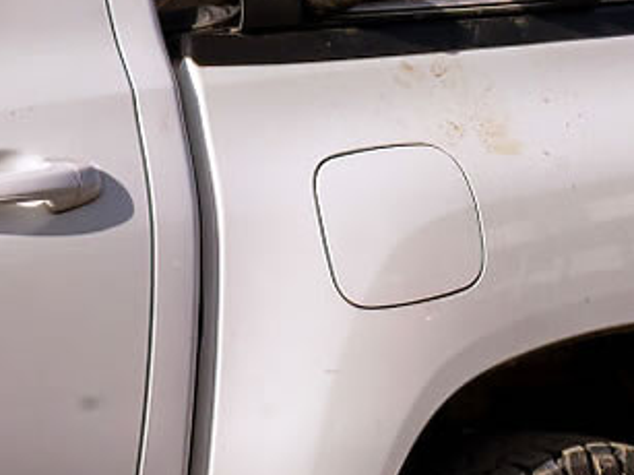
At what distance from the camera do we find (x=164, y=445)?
2.46 metres

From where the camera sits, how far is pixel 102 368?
240 cm

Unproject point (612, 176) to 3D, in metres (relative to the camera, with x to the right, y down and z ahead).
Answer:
(0.41, -0.08, 2.80)

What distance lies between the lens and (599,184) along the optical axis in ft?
9.12

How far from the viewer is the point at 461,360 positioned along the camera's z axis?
264 cm

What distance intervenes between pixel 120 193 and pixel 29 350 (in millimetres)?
217

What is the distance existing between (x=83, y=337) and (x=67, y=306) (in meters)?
0.04

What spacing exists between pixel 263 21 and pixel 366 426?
1.72ft

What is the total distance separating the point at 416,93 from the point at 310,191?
24cm

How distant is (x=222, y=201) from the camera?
2490mm

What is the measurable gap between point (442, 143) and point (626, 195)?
31 cm

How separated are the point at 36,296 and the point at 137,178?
0.19 m

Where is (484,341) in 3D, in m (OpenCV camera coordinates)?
(0.22, 0.14, 2.66)

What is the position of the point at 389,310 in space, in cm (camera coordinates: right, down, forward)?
(9, 9, 256)

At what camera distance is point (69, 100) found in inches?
96.6

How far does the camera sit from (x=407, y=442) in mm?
2602

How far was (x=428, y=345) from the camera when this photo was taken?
2.60 meters

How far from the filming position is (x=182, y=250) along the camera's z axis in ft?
8.04
